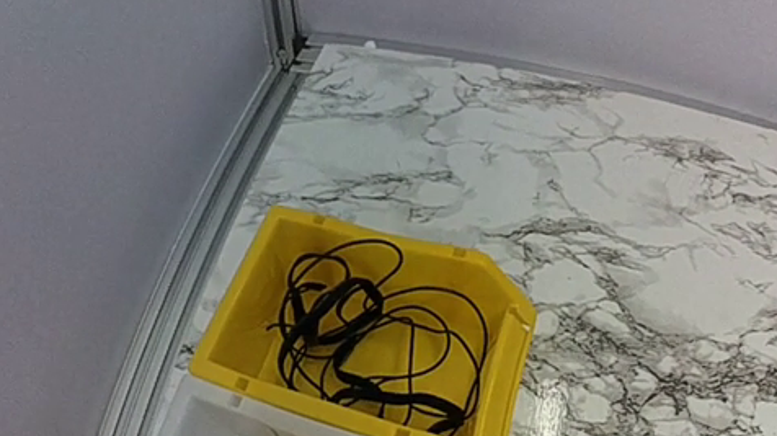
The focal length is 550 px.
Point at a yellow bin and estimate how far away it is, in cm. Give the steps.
Pixel: (255, 289)
Edges: (235, 278), (519, 380)
Span in the image = √((519 - 235)² + (380 - 278)²) = 302 px
Physical span ≈ 18.1 cm
Depth = focal length · physical span / span in the image = 550 · 18.1 / 302 = 33.0 cm
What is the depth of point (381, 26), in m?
0.554
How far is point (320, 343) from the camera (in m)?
0.345
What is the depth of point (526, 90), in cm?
52.3
